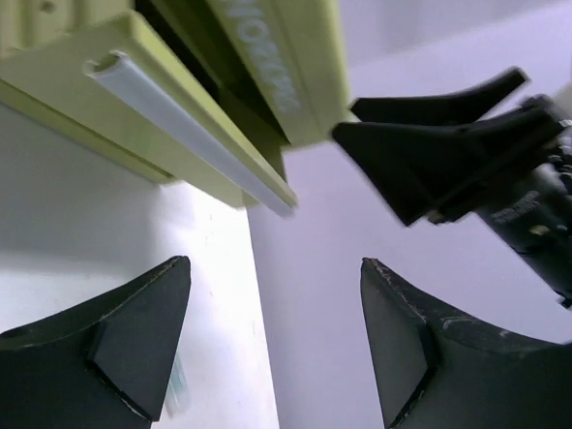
What's the depth to the spot at (13,283) in m? Return JSON.
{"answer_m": 0.208}
I want to know how far the spot at (343,72) is from the camera. Report lengths in m. Return JSON.
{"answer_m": 0.268}
what depth is the spot at (448,216) at
Report lengths in m. Return JSON.
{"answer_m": 0.242}
Tell me how far into the scene the spot at (160,107) sits, measured from the camera. Report lengths in m. Return JSON.
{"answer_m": 0.141}
